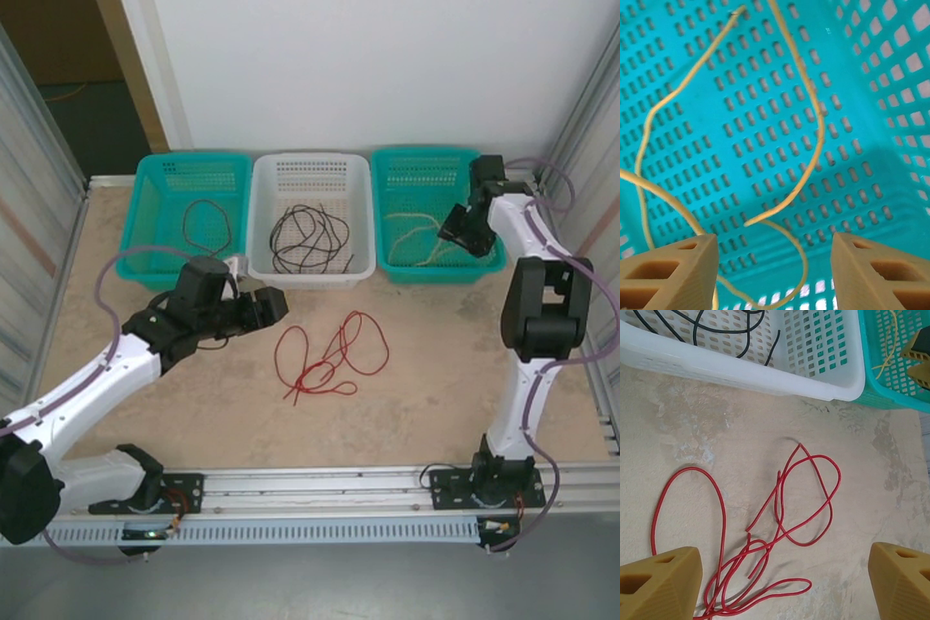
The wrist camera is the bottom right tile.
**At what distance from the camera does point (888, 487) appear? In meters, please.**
0.484 m.

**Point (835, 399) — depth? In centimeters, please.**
41.5 cm.

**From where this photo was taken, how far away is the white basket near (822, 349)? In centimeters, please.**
30.1 cm.

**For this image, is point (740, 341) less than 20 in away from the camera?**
Yes.

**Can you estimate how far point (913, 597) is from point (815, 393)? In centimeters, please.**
18.6 cm.

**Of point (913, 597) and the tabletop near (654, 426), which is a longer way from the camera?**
The tabletop near (654, 426).

